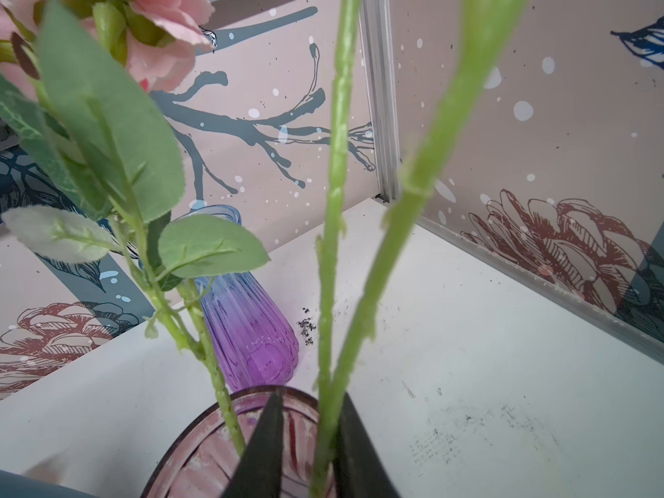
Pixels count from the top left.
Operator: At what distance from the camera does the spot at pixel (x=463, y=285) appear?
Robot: Around 17.0 inches.
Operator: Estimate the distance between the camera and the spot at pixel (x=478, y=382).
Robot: Around 13.0 inches.
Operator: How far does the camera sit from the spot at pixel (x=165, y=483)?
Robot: Around 4.7 inches.
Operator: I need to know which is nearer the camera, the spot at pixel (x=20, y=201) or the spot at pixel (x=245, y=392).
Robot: The spot at pixel (x=245, y=392).
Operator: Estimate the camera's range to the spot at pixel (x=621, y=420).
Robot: Around 11.2 inches.
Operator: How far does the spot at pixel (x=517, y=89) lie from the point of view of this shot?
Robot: Around 14.1 inches.
